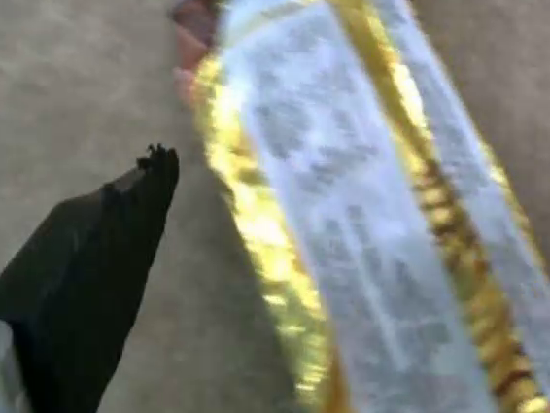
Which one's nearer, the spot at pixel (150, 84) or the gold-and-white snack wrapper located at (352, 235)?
gold-and-white snack wrapper located at (352, 235)

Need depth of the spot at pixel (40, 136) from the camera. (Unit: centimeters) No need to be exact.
15

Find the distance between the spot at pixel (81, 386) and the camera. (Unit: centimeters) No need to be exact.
9

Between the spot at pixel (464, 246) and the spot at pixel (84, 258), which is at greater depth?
spot at pixel (464, 246)

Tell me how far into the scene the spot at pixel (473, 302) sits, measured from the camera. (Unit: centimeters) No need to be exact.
11

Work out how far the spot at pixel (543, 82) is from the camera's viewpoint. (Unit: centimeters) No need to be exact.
13

